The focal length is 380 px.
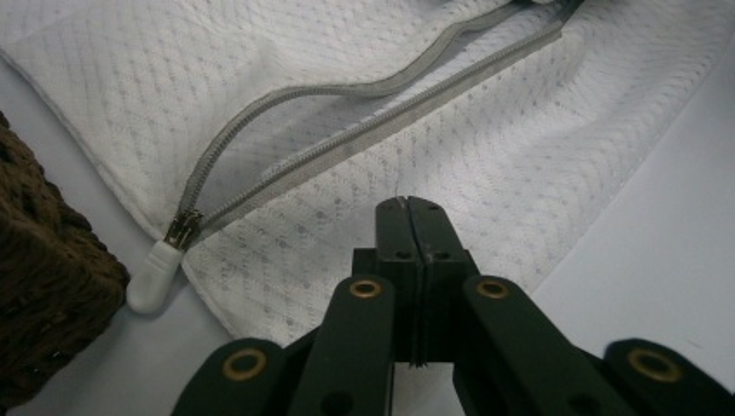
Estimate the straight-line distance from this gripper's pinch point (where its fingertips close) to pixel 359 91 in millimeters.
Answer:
47

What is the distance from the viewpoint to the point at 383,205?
0.097m

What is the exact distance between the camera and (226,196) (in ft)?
0.330

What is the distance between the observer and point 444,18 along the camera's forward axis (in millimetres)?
156

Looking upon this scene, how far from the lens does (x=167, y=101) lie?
0.132 m

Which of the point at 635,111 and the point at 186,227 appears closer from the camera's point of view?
the point at 186,227

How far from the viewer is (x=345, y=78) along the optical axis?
127 millimetres

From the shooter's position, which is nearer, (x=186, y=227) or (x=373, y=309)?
(x=373, y=309)

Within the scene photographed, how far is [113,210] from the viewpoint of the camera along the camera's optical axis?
0.115m

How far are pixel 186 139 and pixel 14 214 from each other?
0.200 feet

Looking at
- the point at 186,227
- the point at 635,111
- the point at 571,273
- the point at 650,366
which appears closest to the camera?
the point at 650,366

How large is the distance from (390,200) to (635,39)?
15.2cm

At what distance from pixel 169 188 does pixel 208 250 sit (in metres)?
0.040

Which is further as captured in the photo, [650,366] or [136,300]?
[136,300]

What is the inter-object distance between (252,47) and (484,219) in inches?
4.33

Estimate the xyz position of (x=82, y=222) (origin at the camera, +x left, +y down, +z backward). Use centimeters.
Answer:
(8.3, 0.4, -10.8)

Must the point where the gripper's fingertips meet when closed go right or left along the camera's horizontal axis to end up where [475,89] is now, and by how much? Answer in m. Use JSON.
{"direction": "right", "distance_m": 0.025}

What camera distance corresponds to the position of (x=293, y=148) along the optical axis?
11.6cm

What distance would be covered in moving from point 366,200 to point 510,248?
0.041 meters

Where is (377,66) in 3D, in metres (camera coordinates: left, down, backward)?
(-0.003, -0.052, -0.138)

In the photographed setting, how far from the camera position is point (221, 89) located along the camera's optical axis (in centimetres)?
13.6

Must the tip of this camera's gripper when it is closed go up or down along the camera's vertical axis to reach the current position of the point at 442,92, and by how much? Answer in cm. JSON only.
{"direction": "up", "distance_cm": 4.3}

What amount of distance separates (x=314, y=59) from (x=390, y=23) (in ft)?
0.126

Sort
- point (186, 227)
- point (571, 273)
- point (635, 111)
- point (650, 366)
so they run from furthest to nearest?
point (635, 111) → point (571, 273) → point (186, 227) → point (650, 366)

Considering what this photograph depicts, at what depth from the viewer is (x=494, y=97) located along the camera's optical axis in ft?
0.410

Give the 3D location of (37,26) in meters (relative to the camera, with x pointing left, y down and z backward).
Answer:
(0.132, -0.072, -0.149)

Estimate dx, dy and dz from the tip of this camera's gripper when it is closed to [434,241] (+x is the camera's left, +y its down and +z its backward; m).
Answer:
(-0.005, 0.000, 0.033)
